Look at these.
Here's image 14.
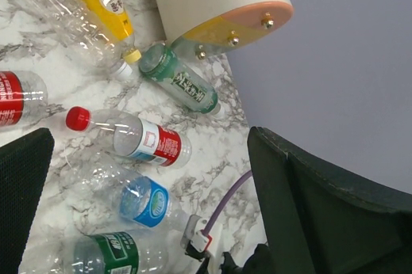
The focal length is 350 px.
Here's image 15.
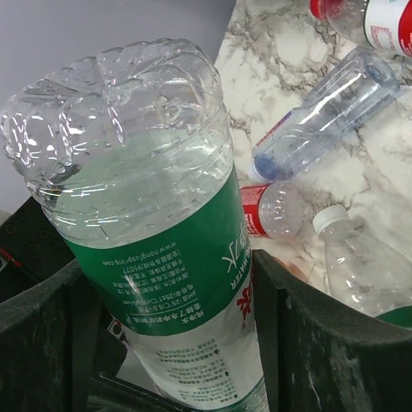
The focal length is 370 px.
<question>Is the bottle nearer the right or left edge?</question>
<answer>right</answer>
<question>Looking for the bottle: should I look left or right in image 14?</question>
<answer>left</answer>
